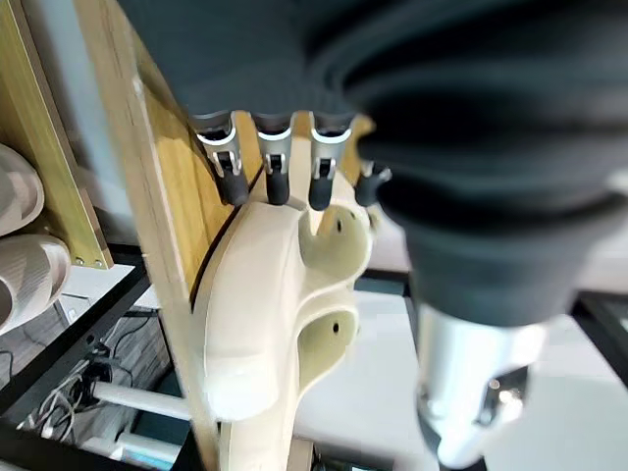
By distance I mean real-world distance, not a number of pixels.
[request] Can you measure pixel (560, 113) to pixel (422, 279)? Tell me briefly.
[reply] Straight line: 5.1 centimeters.
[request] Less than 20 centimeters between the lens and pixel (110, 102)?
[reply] Yep.
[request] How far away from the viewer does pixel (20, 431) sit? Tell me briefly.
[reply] Pixel (20, 431) sits about 18.8 centimeters away.
